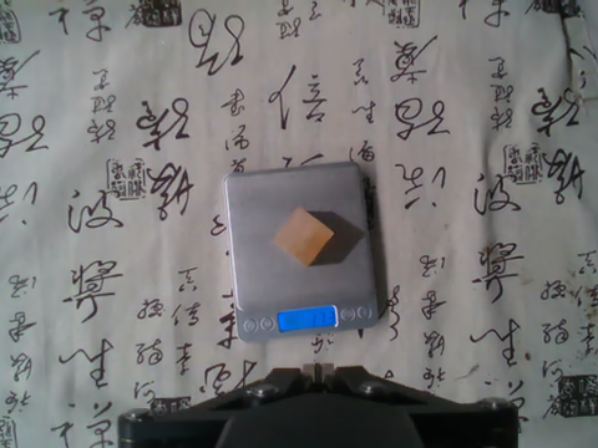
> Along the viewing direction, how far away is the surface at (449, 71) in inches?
approximately 17.0 inches
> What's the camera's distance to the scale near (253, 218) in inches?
approximately 16.4 inches
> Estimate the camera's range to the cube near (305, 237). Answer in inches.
approximately 15.0 inches
